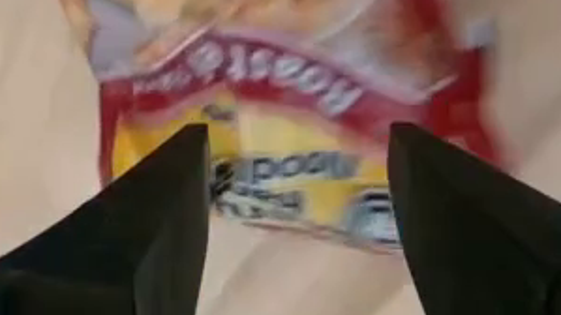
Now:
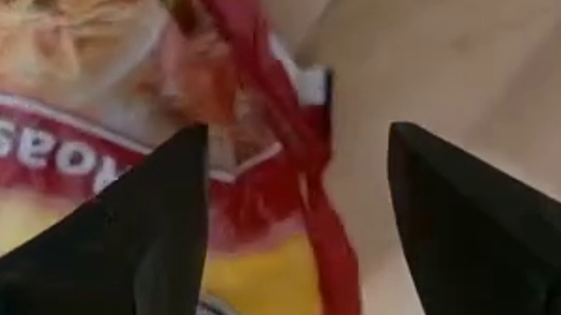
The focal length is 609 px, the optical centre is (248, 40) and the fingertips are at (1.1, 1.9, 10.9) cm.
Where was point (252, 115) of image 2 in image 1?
[429, 55]
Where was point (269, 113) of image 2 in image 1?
[441, 53]
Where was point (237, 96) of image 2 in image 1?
[420, 40]
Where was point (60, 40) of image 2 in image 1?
out of view
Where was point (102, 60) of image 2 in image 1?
[338, 8]
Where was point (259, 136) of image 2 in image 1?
[436, 70]
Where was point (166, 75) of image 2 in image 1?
[384, 20]
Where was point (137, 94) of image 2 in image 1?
[365, 34]
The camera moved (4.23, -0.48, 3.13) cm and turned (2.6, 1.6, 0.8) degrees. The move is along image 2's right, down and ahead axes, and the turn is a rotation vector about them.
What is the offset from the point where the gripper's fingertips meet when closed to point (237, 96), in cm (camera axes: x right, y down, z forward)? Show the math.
Match in image 1: (420, 40)
Lens distortion: small
Corrected for the turn = (420, 40) rotated by (-2.6, -1.6, -0.8) degrees = (402, 65)
Shift in x = 402 - 237 = 165 px
Pixels from centre = 402 - 248 = 154 px
Depth = (focal length · move right - pixels from centre · move ahead) / shift = (609 · 4.23 - 154 · 3.13) / 165 = (2576.07 - 482.02) / 165 = 2094.05 / 165 = 12.7 cm
Right of the camera = (x - centre x) · depth / focal length = (237 - 248) · 12.7 / 609 = -0.2 cm
Down from the camera = (y - centre y) · depth / focal length = (96 - 40) · 12.7 / 609 = 1.2 cm
Offset = (right, down, depth) - fingertips = (-0.2, 1.2, 12.7) - (1.1, 1.9, 10.9) = (-1.3, -0.7, 1.8) cm
Between the fingers? no
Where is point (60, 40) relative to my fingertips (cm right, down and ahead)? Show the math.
Match in image 1: out of view, so can't triangulate
Estimated depth ≈ 11.3 cm
Right of the camera = (x - centre x) · depth / focal length = (60 - 248) · 11.3 / 609 = -3.5 cm
Down from the camera = (y - centre y) · depth / focal length = (40 - 40) · 11.3 / 609 = 0.0 cm
Offset = (right, down, depth) - fingertips = (-3.5, 0.0, 11.3) - (1.1, 1.9, 10.9) = (-4.6, -1.9, 0.4) cm
Between the fingers? maybe
